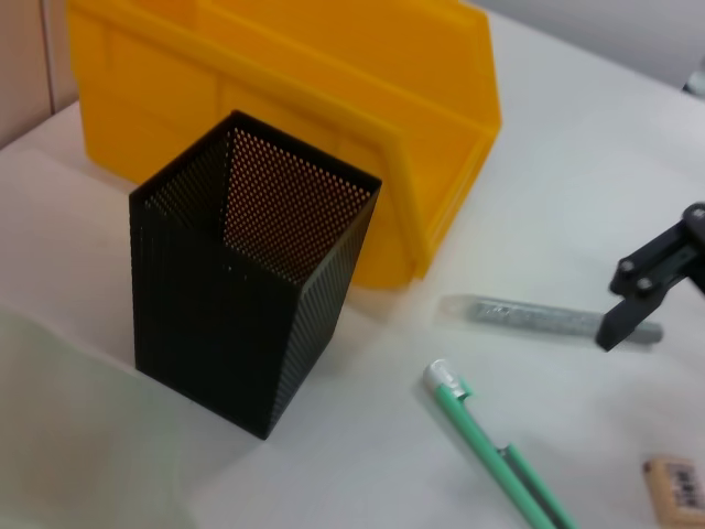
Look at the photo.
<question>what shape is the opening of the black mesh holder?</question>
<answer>it's roughly square.</answer>
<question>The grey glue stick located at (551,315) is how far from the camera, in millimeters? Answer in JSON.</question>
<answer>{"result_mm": 383}</answer>
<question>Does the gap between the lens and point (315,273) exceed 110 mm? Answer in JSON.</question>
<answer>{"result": true}</answer>
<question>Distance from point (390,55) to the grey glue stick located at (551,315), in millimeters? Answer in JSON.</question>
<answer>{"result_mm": 181}</answer>
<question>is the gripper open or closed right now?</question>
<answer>can't tell, only part of it shows</answer>
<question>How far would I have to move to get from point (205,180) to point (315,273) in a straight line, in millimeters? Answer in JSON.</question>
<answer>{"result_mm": 83}</answer>
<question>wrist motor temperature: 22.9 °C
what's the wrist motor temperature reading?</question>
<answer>22.9 °C</answer>
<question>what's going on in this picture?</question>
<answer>a black mesh holder stands by a yellow plastic bin on a white surface, with a green pen-like item, a grey glittery stick and a small tan block nearby.</answer>
